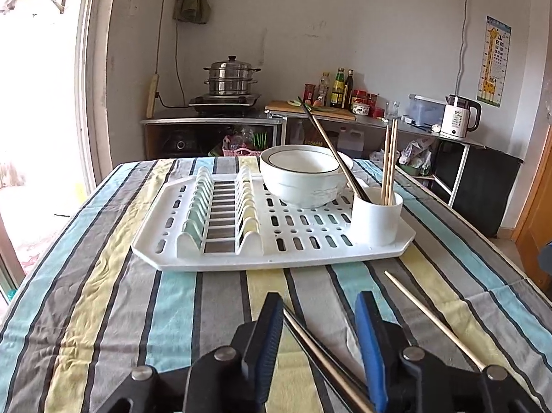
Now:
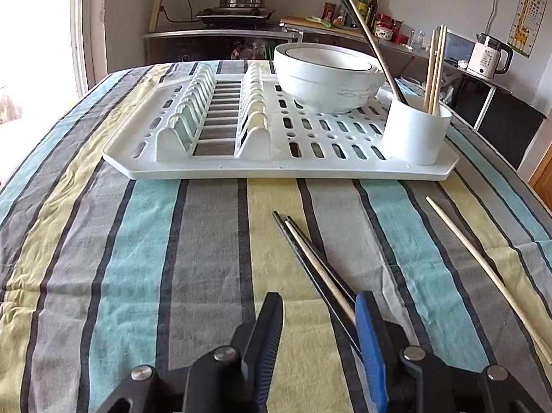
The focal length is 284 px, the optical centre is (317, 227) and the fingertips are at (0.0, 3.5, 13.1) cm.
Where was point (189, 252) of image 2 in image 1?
[209, 323]
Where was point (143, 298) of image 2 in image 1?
[179, 355]
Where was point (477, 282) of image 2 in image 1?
[425, 331]
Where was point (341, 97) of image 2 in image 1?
[315, 196]
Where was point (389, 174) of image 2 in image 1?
[354, 257]
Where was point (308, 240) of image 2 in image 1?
[293, 313]
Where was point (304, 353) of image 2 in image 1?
[291, 385]
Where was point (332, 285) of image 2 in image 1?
[311, 343]
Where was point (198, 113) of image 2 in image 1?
[203, 215]
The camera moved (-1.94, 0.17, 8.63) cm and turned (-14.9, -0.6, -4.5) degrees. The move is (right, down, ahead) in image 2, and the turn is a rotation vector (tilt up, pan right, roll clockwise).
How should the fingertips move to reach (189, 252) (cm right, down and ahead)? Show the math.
Match in image 1: (209, 323)
Lens distortion: too large to triangulate
Estimated depth ≈ 17.5 cm
Right of the camera ≈ -8.5 cm
Down from the camera ≈ 1.7 cm
Offset = (right, down, depth) - fingertips = (-8.5, 1.7, 17.5) - (0.0, 3.5, 13.1) = (-8.5, -1.8, 4.4) cm
Between the fingers? no
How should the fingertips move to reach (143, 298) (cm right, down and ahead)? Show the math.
Match in image 1: (179, 355)
Lens distortion: noticeable, but triangulation still works here
Without the rotation = (179, 355) rotated by (14.9, 0.6, 4.5) degrees = (186, 264)
Disparity in x = 186 - 143 = 43 px
Pixels from centre = 186 - 317 = -131 px
Depth = (focal length * move right - pixels from centre * move ahead) / disparity = (284 * (-1.94) - (-131) * 8.63) / 43 = (-550.96 - (-1130.53)) / 43 = 579.57 / 43 = 13.5 cm
Right of the camera ≈ -9.9 cm
Down from the camera ≈ 4.1 cm
Offset = (right, down, depth) - fingertips = (-9.9, 4.1, 13.5) - (0.0, 3.5, 13.1) = (-9.9, 0.6, 0.4) cm
Between the fingers? no
